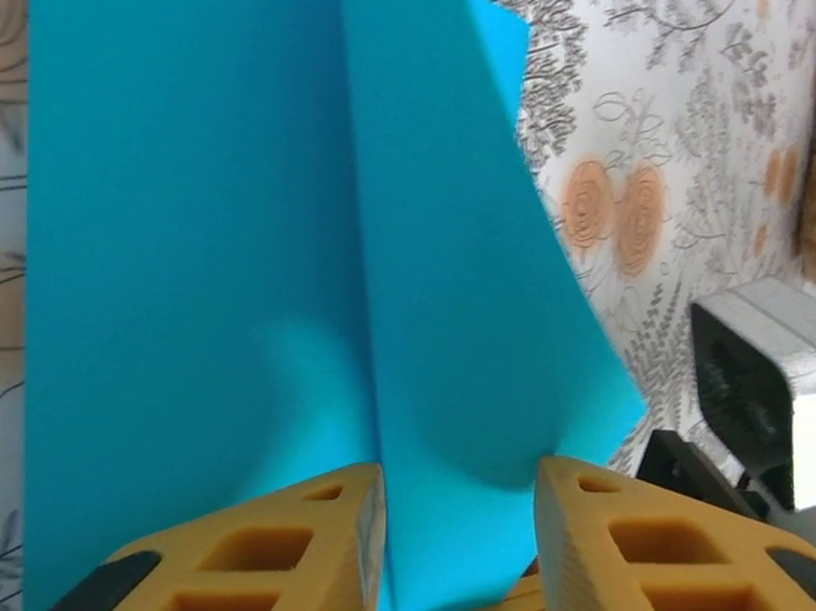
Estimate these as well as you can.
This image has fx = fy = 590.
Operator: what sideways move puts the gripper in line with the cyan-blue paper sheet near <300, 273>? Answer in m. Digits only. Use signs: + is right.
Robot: -0.026
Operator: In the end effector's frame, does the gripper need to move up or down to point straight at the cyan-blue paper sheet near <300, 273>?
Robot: up
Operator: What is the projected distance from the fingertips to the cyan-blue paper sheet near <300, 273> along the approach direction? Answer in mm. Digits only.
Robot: 16
